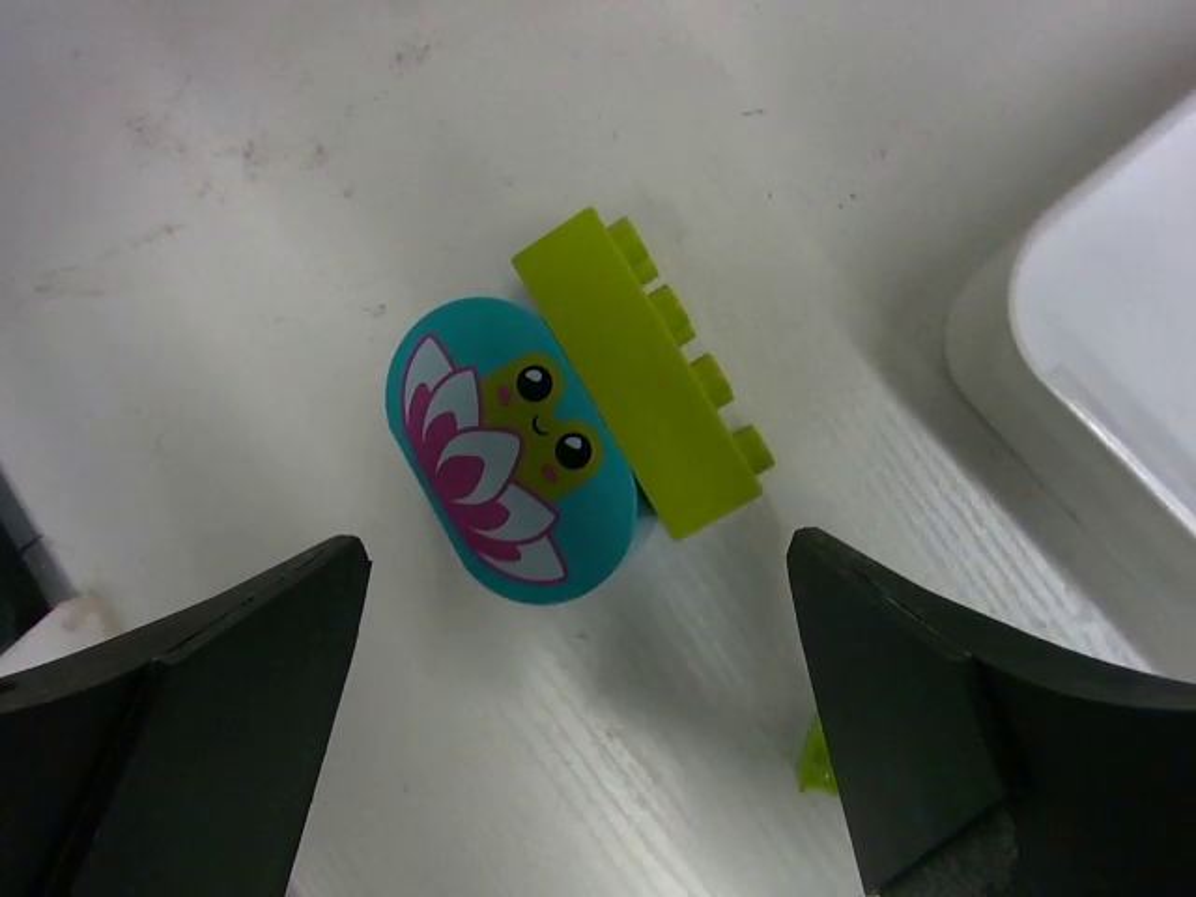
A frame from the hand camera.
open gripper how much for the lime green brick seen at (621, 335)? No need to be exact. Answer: 2 cm
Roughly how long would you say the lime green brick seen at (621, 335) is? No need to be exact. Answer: 6 cm
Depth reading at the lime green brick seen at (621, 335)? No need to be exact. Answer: 14 cm
